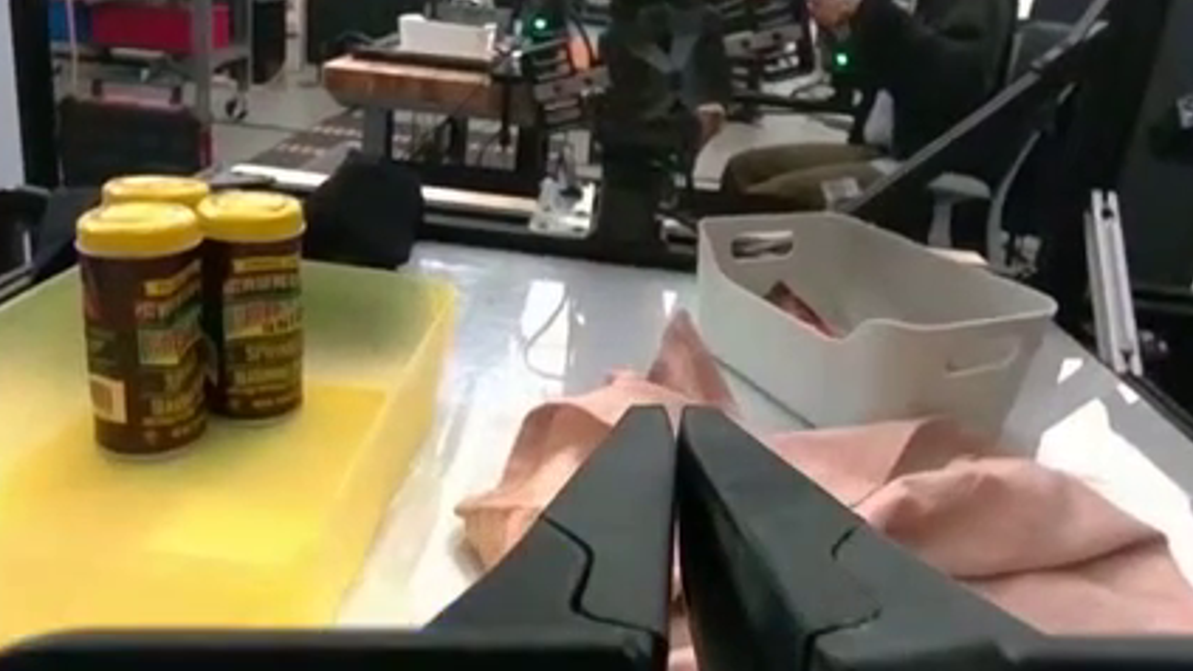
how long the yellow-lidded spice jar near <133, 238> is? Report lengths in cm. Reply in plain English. The longest measurement of the yellow-lidded spice jar near <133, 238> is around 11.4 cm.
